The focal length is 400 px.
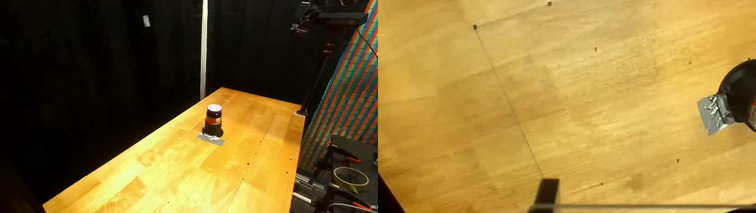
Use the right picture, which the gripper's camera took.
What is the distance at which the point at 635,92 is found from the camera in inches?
23.70

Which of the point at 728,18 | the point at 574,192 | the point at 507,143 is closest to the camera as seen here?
the point at 728,18

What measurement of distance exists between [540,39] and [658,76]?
0.599ft

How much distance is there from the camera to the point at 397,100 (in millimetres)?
581

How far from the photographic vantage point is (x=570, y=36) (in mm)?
559

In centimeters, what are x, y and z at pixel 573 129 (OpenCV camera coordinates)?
(1.1, 3.6, 62.0)

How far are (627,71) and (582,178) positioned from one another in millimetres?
195

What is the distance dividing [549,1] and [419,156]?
306 mm

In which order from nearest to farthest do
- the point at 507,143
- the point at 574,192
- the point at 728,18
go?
the point at 728,18, the point at 507,143, the point at 574,192

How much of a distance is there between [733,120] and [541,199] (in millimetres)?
573

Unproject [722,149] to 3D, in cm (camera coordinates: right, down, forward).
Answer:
(26.4, 7.2, 66.1)

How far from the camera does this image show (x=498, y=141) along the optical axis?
2.034 feet

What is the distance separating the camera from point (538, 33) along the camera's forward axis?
55.5cm

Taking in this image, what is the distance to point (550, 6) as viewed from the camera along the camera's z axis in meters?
0.54

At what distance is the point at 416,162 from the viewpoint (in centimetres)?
62.5

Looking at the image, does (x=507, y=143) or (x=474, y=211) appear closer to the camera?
(x=507, y=143)

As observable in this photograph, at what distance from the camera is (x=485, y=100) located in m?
0.59

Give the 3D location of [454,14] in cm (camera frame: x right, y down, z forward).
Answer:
(-14.4, -11.7, 53.7)

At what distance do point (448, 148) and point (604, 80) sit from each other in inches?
10.12

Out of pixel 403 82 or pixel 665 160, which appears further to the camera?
pixel 665 160

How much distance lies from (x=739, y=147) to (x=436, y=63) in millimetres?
498

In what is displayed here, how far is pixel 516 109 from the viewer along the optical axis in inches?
23.58

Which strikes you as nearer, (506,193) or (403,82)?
(403,82)
